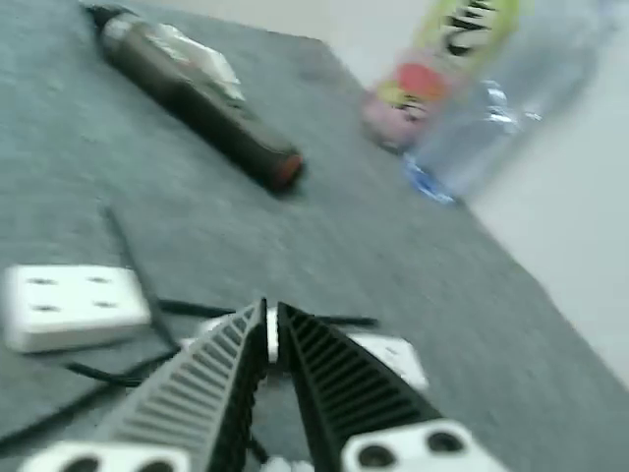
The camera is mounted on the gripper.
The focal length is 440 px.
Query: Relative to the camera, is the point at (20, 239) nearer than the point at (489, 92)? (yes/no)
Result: Yes
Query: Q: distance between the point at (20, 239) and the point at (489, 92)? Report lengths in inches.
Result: 14.7
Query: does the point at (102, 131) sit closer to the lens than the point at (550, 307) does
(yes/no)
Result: Yes
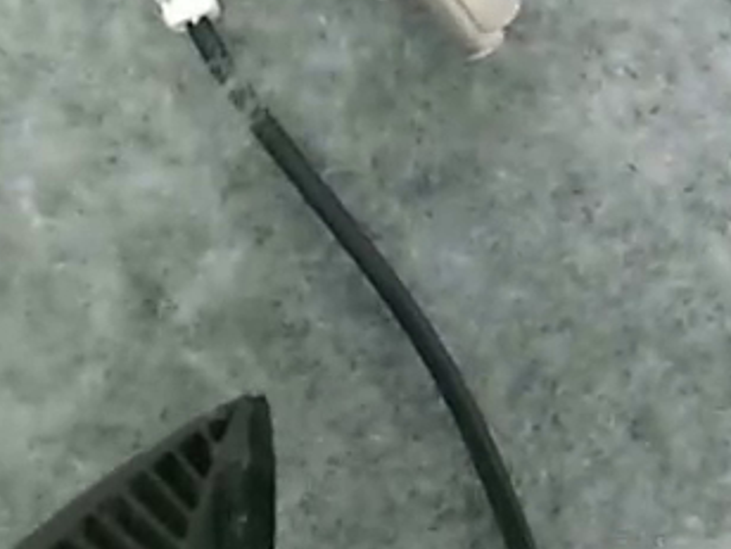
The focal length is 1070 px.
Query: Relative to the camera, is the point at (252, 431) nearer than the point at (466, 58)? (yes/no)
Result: Yes
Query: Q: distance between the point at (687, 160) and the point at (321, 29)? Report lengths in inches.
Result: 2.1
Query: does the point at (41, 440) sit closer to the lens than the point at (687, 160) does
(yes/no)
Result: Yes
